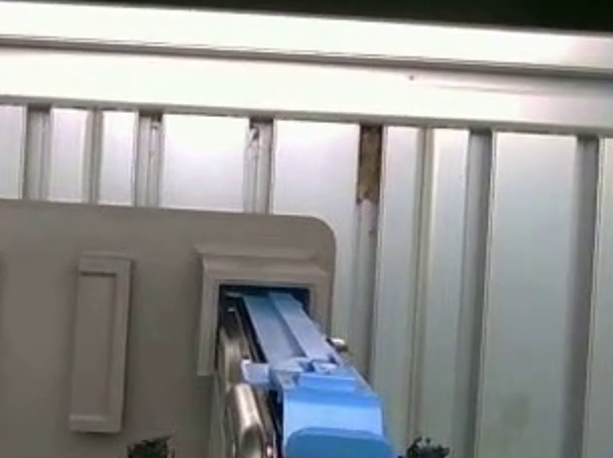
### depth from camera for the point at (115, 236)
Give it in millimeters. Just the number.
273

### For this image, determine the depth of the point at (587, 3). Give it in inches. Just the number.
45.5

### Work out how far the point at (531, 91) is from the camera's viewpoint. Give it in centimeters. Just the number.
29.7

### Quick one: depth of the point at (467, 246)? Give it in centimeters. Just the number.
30.0

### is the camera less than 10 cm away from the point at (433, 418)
no

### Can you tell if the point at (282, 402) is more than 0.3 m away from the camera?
no

